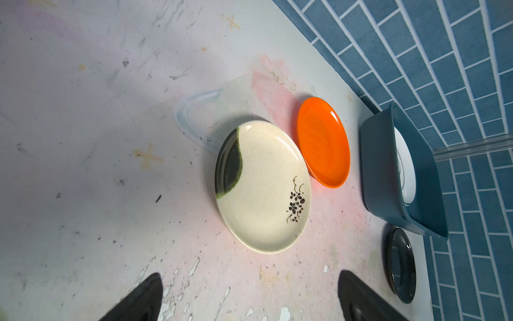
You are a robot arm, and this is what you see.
In image coordinates, the gripper lies on the following side of the orange plate seen at [321, 133]: left.
Compared with the white teal-rimmed plate seen at [262, 177], the jaws are further to the left in the image.
